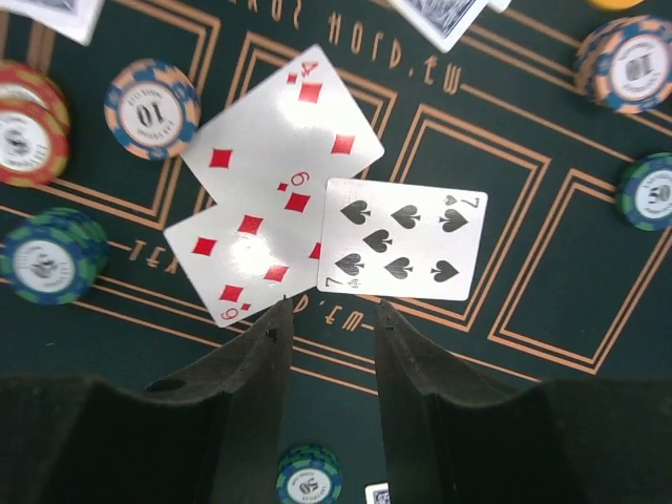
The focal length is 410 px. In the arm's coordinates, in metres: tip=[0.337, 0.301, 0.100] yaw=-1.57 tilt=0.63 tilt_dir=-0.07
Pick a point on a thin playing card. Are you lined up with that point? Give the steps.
Thin playing card: pixel (400, 240)
Going straight down, the gripper lands at: (326, 258)
Offset right in the image ~ 0.041 m
Offset up in the image ~ 0.009 m
Image right, in the arm's axes = (cos(yaw), sin(yaw)) = (cos(-1.57), sin(-1.57)) = (0.001, -1.000)
Image up, in the arm's axes = (-sin(yaw), cos(yaw)) = (1.000, 0.001)
Move = offset right * image right + offset up * image up = 0.041 * (0.001, -1.000) + 0.009 * (1.000, 0.001) = (0.009, -0.041) m
New position = tip + move = (0.337, 0.301) + (0.009, -0.041) = (0.346, 0.260) m
Distance to move = sqrt(0.009**2 + (-0.041)**2) = 0.042 m
Lined up (within 0.02 m)? 0.042 >= 0.02, so no
